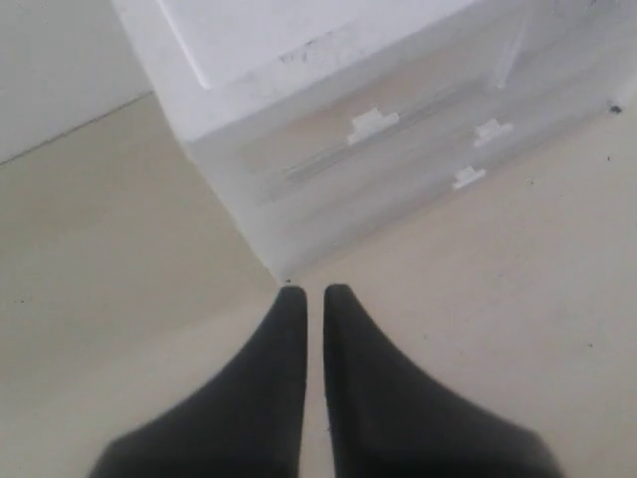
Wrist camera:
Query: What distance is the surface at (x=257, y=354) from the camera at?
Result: 0.087 m
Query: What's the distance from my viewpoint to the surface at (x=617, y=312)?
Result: 0.385 m
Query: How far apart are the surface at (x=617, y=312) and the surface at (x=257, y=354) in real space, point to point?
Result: 0.388 m
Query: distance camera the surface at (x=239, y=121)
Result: 0.208 m
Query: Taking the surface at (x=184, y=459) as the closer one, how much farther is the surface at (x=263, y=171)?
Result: 0.211 m
